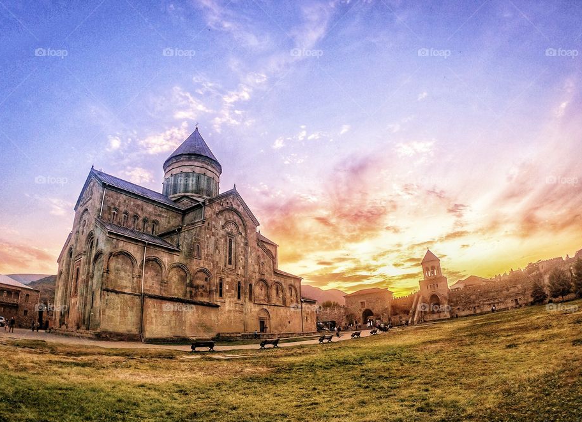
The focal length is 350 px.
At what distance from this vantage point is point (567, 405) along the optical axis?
6.37 meters

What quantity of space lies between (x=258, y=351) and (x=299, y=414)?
37.6 feet

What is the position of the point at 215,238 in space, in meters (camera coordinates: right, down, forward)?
(-6.53, 2.36, 30.54)

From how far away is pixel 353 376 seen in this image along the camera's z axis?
11.6 metres

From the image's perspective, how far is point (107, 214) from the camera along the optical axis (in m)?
27.2

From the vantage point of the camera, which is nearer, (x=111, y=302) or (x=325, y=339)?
(x=111, y=302)

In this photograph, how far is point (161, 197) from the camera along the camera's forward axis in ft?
109

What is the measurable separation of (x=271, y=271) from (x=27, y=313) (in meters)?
32.6

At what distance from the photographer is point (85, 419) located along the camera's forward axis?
7.41 metres

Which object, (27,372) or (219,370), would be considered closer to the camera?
(27,372)

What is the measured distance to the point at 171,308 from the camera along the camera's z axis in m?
24.1

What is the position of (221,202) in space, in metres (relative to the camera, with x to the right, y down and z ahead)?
(-6.30, -0.76, 31.90)

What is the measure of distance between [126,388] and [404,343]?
43.7 ft

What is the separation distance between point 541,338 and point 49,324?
33.6 meters

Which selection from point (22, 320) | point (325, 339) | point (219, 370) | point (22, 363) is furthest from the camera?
point (22, 320)

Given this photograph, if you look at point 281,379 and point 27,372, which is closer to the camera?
point 27,372

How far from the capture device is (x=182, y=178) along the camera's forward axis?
3749 centimetres

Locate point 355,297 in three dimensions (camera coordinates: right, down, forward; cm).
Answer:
(1079, 1460, 5939)

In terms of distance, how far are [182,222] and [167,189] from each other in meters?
6.79

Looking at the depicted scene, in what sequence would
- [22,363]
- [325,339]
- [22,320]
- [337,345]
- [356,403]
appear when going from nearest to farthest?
[356,403] < [22,363] < [337,345] < [325,339] < [22,320]

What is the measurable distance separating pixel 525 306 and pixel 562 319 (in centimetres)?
2402

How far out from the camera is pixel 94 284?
907 inches

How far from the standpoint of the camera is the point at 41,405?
7608 millimetres
